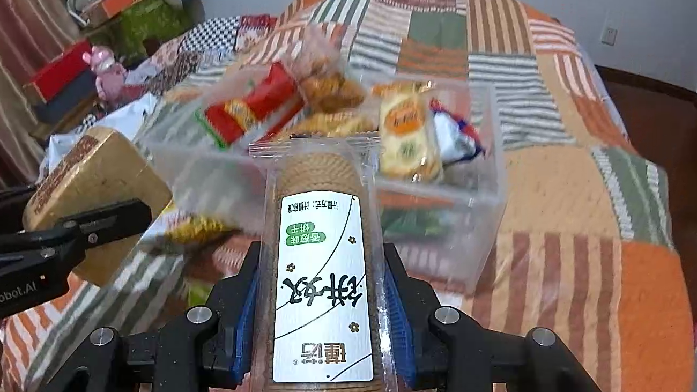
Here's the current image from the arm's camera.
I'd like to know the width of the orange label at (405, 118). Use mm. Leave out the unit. 28
